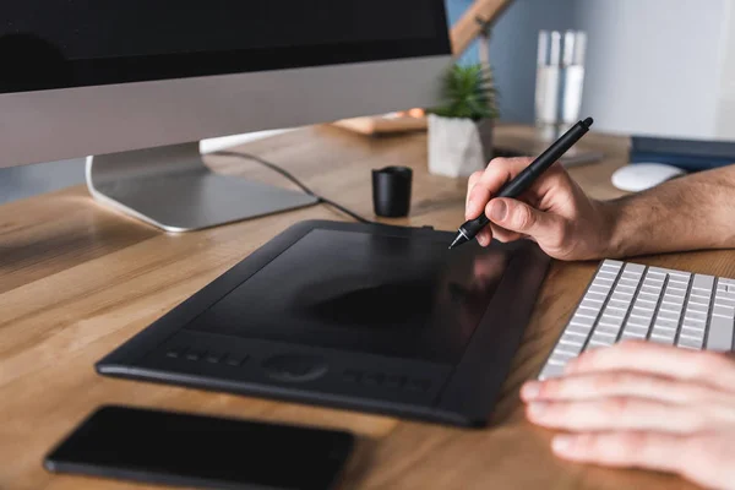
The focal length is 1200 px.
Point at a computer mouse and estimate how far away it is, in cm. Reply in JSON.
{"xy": [644, 175], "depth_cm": 121.5}
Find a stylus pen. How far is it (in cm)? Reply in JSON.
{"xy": [526, 178], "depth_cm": 97.9}
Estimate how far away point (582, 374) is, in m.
0.783
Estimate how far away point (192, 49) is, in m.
1.030
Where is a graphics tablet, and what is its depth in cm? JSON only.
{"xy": [350, 324], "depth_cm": 85.7}
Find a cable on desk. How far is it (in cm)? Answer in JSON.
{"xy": [297, 183], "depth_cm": 122.7}
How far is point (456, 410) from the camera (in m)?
0.769
